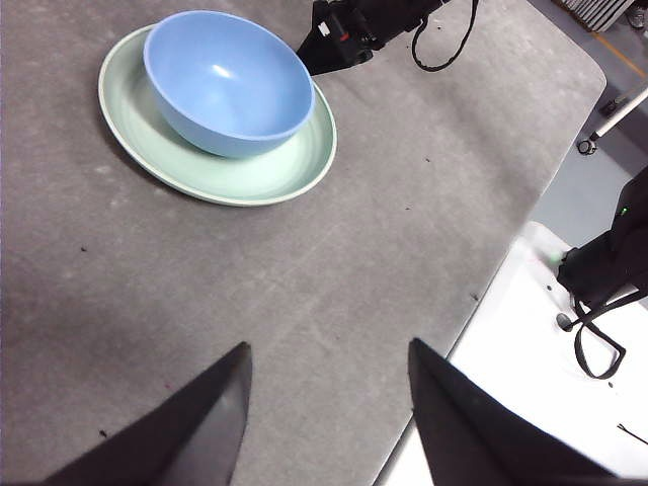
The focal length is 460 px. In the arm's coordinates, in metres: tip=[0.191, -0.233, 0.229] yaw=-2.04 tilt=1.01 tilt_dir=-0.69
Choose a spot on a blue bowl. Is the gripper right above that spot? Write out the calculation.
Blue bowl: at (233, 88)
Spot straight below the gripper: (223, 475)
Error right in the picture: about -0.038 m, after correcting for the viewing angle (in raw pixels, the point is right of the landing spot)
Error up in the picture: about 0.320 m
Picture right, in the arm's axes = (cos(yaw), sin(yaw)) = (cos(-2.04), sin(-2.04)) = (-0.452, -0.892)
Picture up, in the arm's axes = (-sin(yaw), cos(yaw)) = (0.892, -0.452)
Move = error right * picture right + error up * picture up = -0.038 * (-0.452, -0.892) + 0.320 * (0.892, -0.452) = (0.303, -0.111) m
New position = tip + move = (0.191, -0.233) + (0.303, -0.111) = (0.494, -0.344) m
Length of the move = sqrt(0.303^2 + (-0.111)^2) = 0.323 m
Lined up (within 0.02 m)? 0.323 >= 0.02, so no
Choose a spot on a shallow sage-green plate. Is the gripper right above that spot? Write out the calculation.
Shallow sage-green plate: at (270, 177)
Spot straight below the gripper: (223, 475)
Error right in the picture: about 0.008 m
Error up in the picture: about 0.234 m
Picture right, in the arm's axes = (cos(yaw), sin(yaw)) = (cos(-2.04), sin(-2.04)) = (-0.452, -0.892)
Picture up, in the arm's axes = (-sin(yaw), cos(yaw)) = (0.892, -0.452)
Move = error right * picture right + error up * picture up = 0.008 * (-0.452, -0.892) + 0.234 * (0.892, -0.452) = (0.205, -0.113) m
New position = tip + move = (0.191, -0.233) + (0.205, -0.113) = (0.396, -0.346) m
Length of the move = sqrt(0.205^2 + (-0.113)^2) = 0.234 m
Lined up (within 0.02 m)? 0.234 >= 0.02, so no
